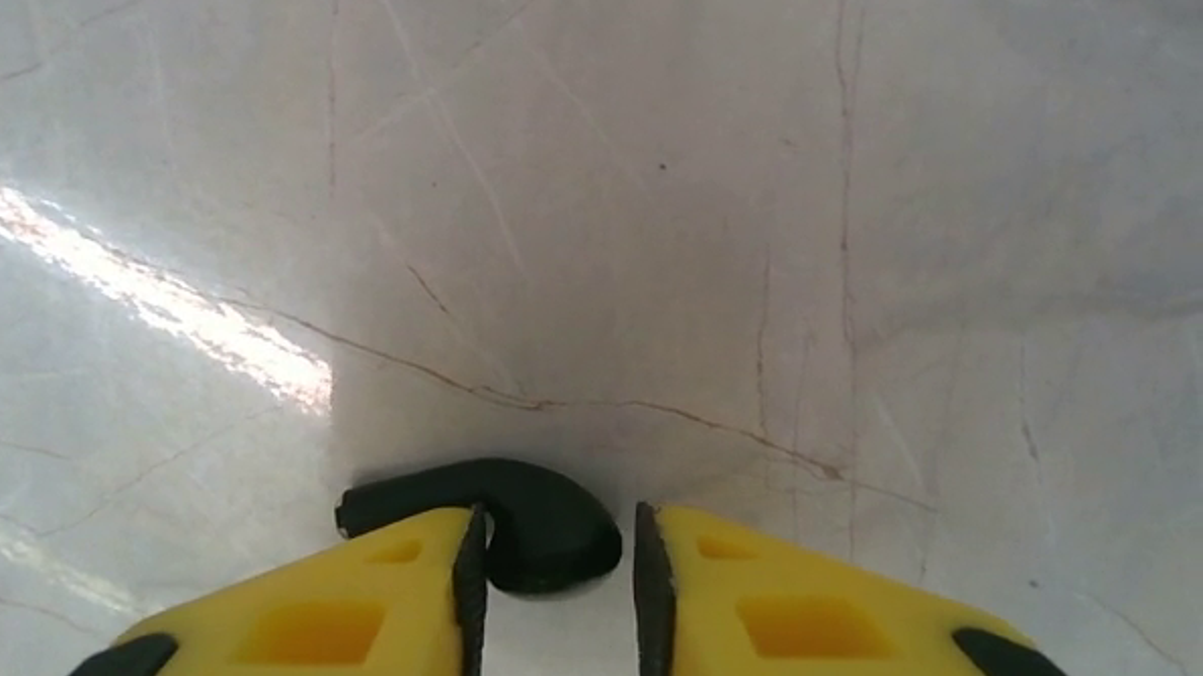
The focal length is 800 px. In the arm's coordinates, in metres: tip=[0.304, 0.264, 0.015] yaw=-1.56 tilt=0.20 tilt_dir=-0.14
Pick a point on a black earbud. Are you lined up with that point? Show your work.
Black earbud: at (557, 541)
Where the gripper would land: (558, 549)
Offset right in the image ≈ -0.001 m
Offset up in the image ≈ 0.003 m
Image right, in the arm's axes = (cos(yaw), sin(yaw)) = (cos(-1.56), sin(-1.56)) = (0.011, -1.000)
Image up, in the arm's axes = (-sin(yaw), cos(yaw)) = (1.000, 0.011)
Move = offset right × image right + offset up × image up = -0.001 × (0.011, -1.000) + 0.003 × (1.000, 0.011) = (0.003, 0.001) m
New position = tip + move = (0.304, 0.264) + (0.003, 0.001) = (0.307, 0.265) m
Distance to move = √(0.003² + 0.001²) = 0.003 m
Lined up (within 0.02 m)? 0.003 < 0.02, so yes
